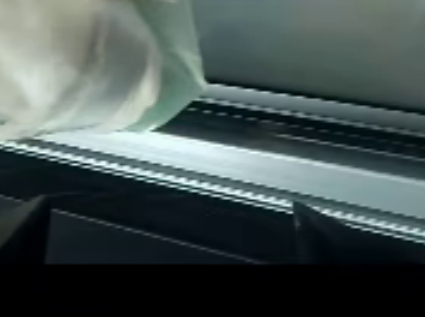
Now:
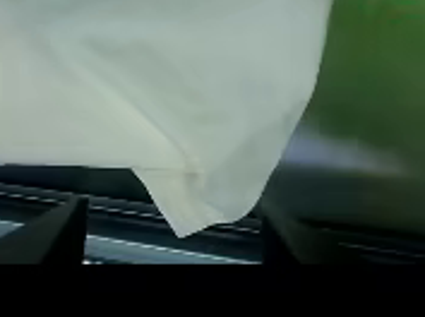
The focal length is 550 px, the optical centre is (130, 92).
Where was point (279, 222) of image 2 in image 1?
on the gripper
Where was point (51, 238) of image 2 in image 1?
on the gripper
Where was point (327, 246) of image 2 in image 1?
on the gripper
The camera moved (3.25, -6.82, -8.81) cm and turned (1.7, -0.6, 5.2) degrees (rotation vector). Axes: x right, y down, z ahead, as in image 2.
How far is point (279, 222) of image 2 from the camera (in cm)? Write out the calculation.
In image 1: it moves with the camera, so can't triangulate
Estimated depth ≈ 14.4 cm
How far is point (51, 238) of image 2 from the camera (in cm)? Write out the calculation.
In image 1: it moves with the camera, so can't triangulate
Estimated depth ≈ 13.1 cm
